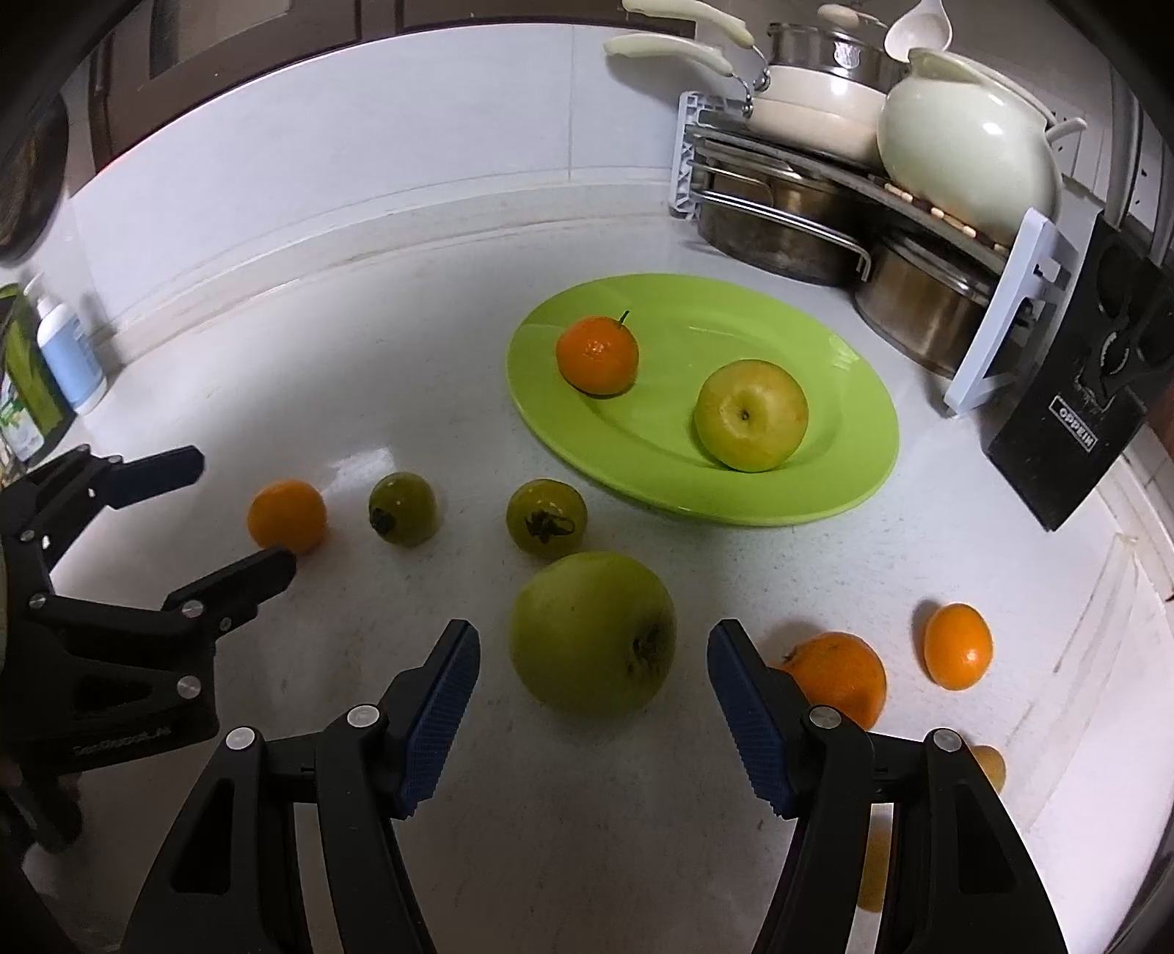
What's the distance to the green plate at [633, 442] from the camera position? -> about 19.8cm
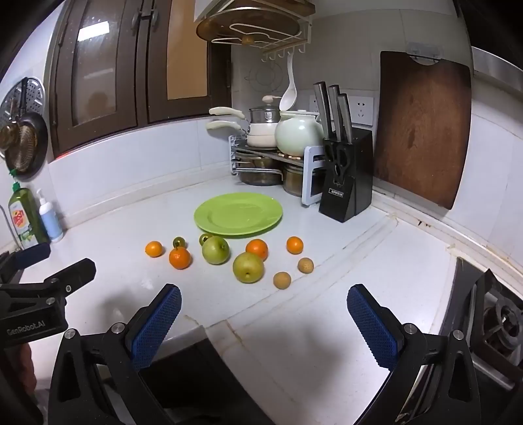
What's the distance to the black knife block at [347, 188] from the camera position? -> about 44.5cm
